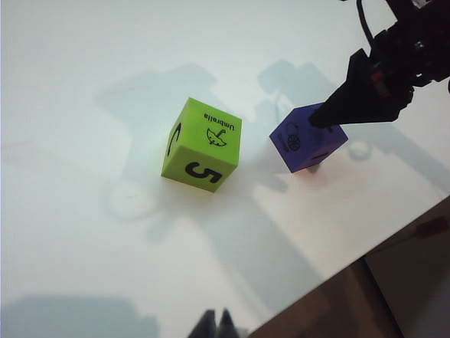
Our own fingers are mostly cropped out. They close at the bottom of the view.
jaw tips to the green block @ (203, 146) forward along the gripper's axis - 182 millimeters
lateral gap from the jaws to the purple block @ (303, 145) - 60 millimeters to the right
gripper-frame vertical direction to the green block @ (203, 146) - down
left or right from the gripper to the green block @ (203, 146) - left
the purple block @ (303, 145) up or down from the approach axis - down
